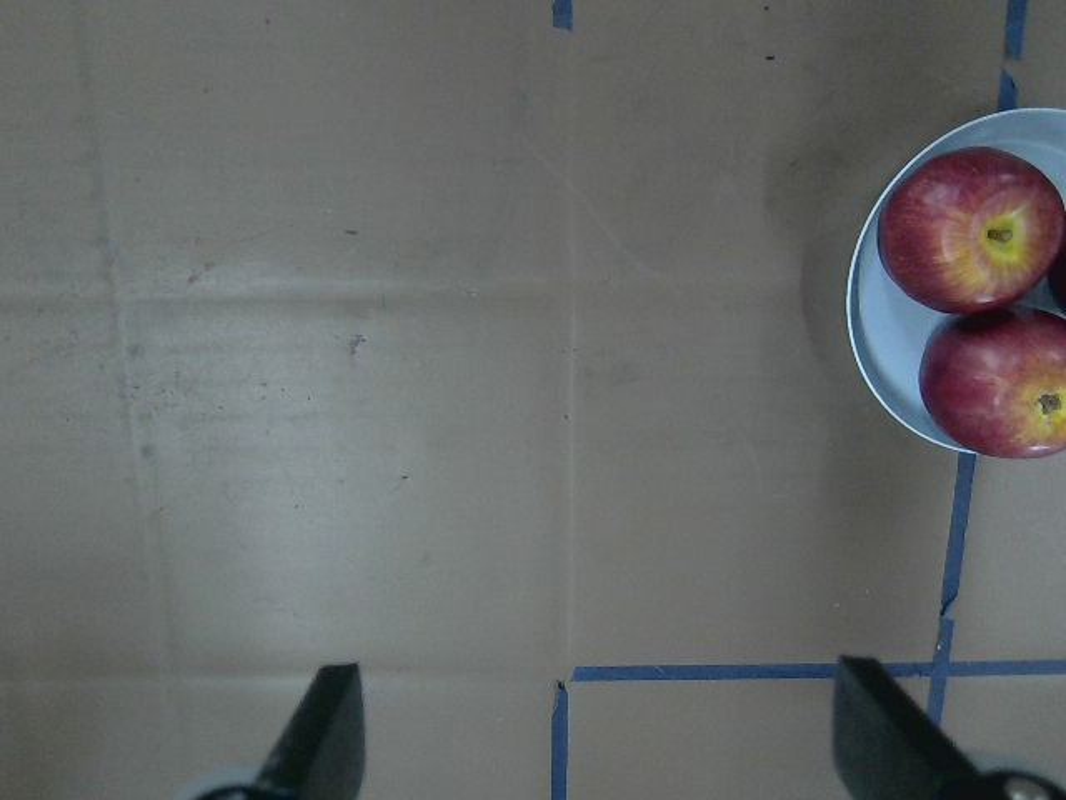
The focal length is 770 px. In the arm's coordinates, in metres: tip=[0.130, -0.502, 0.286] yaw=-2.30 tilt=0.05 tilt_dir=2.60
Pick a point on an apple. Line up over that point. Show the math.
Apple: at (971, 229)
Where the gripper would land: (556, 425)
Gap right in the picture ≈ 0.191 m
Gap up in the picture ≈ 0.101 m
Picture right, in the arm's axes = (cos(yaw), sin(yaw)) = (cos(-2.30), sin(-2.30)) = (-0.666, -0.746)
Picture up, in the arm's axes = (-sin(yaw), cos(yaw)) = (0.746, -0.666)
Move = gap right × picture right + gap up × picture up = 0.191 × (-0.666, -0.746) + 0.101 × (0.746, -0.666) = (-0.052, -0.210) m
Target = tip + move = (0.130, -0.502) + (-0.052, -0.210) = (0.078, -0.712) m
Distance to move = √((-0.052)² + (-0.210)²) = 0.216 m
Lined up already (within 0.02 m)? 0.216 ≥ 0.02, so no
